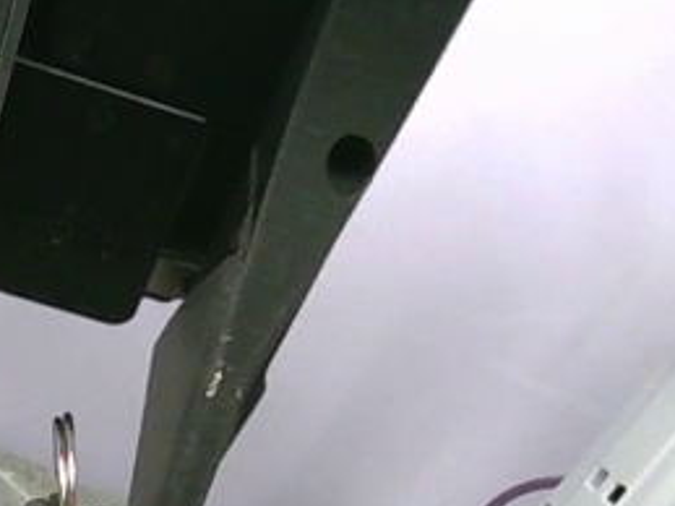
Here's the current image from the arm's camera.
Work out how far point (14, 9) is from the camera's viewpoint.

16.6 centimetres

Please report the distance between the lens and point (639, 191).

72.3 centimetres

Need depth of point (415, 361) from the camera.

74.7 centimetres

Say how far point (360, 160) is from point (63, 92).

5.2 centimetres

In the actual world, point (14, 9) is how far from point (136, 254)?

6.0 centimetres

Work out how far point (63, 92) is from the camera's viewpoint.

19.3 centimetres

